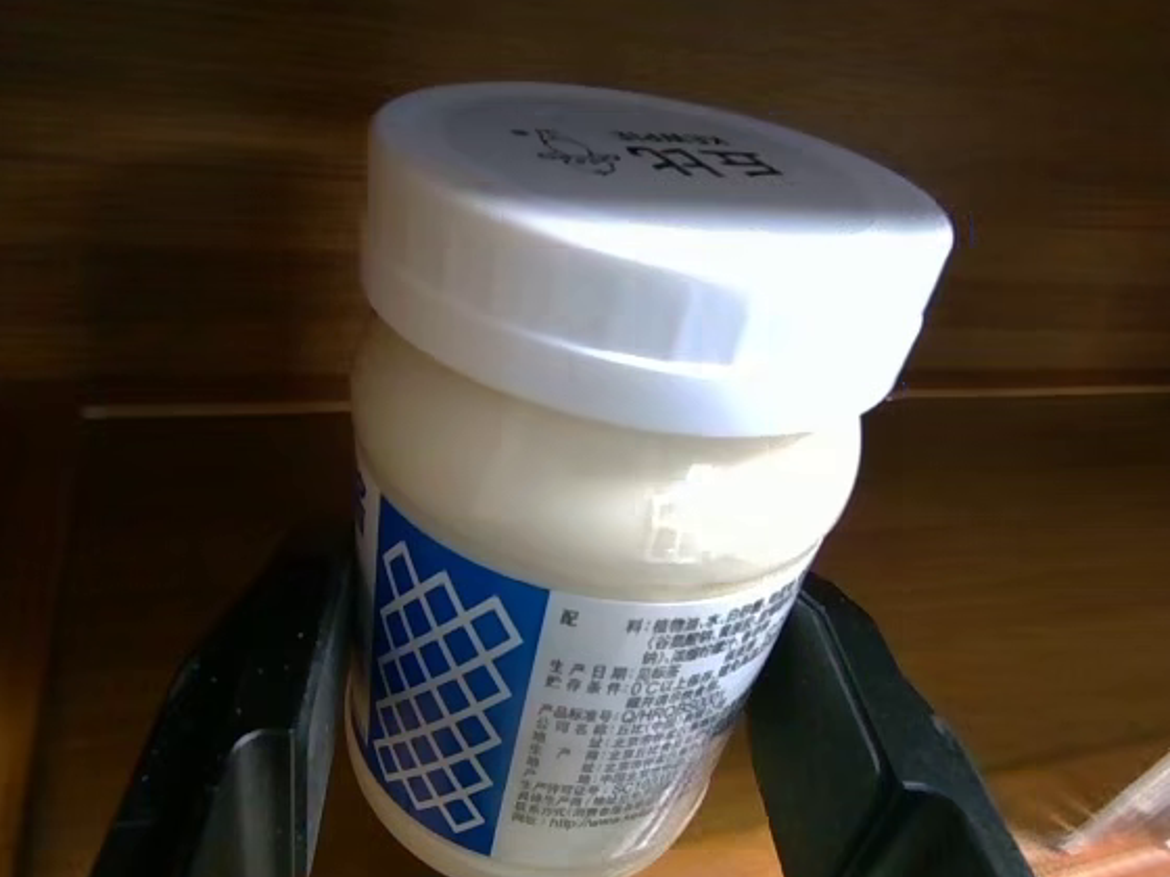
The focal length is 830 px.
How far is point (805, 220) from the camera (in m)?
0.064
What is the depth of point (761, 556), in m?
0.072
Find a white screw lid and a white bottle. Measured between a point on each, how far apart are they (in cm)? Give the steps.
White screw lid: pixel (638, 262), depth ≈ 5.7 cm
White bottle: pixel (648, 303), depth ≈ 5.8 cm
Gap in the image plane ≈ 0.3 cm
Depth gap = 5.8 - 5.7 = 0.1 cm
Distance = √(gap in the image plane² + depth gap²) = √(0.3² + 0.1²) = 0.3 cm
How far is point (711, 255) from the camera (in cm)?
5.8
